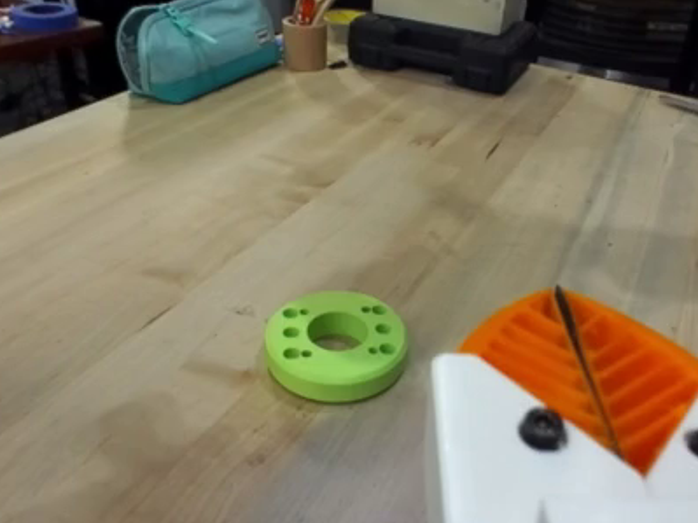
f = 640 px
- How far into the scene is the point at (x=340, y=441), counting from the camera, in centimeters?
= 35.3
- Could you estimate how far the point at (x=571, y=443) is from the camera, in centimeters?
= 10.9
- Let me know the depth of the point at (x=62, y=11). (Unit: centimeters)
= 177.3
- How far is the point at (x=390, y=389) from me, looking through this camera, in centimeters?
= 38.8
